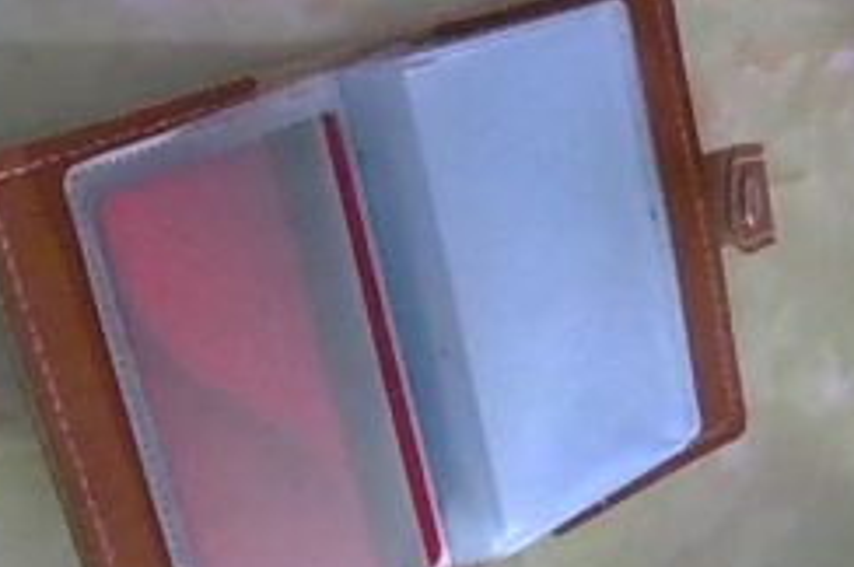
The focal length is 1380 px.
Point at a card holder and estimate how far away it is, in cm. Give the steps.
Location: (362, 320)
Opposite edges: (328, 63), (484, 561)
Apparent size = √((484 - 328)² + (561 - 63)²) = 522 px
Physical size ≈ 9.7 cm
Depth = focal length · physical size / apparent size = 1380 · 9.7 / 522 = 25.6 cm
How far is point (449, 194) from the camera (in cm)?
24.5
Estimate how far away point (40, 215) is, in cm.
18.7
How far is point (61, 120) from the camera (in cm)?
21.6
